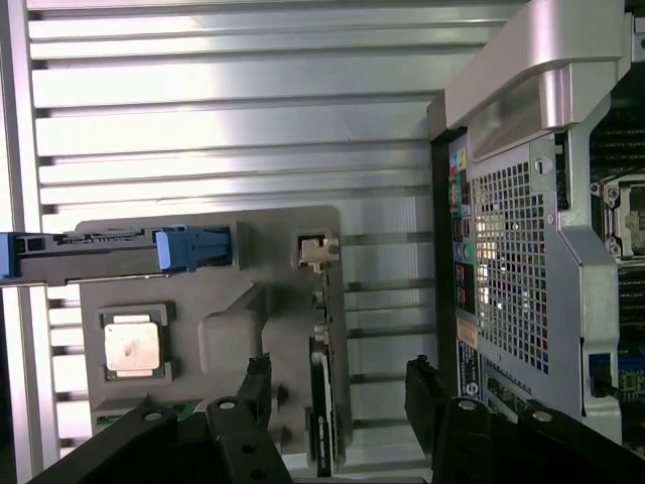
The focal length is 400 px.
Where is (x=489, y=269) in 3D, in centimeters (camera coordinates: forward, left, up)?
(26.1, -11.1, -1.5)

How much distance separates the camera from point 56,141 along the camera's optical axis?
0.333m

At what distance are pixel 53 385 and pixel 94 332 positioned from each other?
0.066 m

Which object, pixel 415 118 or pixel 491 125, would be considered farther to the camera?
pixel 415 118

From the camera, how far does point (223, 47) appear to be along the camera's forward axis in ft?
1.084

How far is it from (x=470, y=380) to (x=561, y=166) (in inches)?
8.03

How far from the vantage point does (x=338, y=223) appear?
33.4cm

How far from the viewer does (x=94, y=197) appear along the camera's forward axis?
1.098 feet

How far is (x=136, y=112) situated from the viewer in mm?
333

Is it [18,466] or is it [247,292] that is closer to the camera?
[247,292]

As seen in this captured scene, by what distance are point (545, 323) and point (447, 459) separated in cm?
15.2

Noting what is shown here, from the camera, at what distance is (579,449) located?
81 millimetres

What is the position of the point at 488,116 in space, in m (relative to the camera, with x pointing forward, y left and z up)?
(0.268, -0.113, 0.089)

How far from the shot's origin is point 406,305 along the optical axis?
1.119ft

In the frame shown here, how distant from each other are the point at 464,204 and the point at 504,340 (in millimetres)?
104

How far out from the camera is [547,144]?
184mm

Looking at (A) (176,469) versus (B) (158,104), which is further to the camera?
(B) (158,104)

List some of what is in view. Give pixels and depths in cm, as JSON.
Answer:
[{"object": "gpu", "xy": [320, 404], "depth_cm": 25.8}]
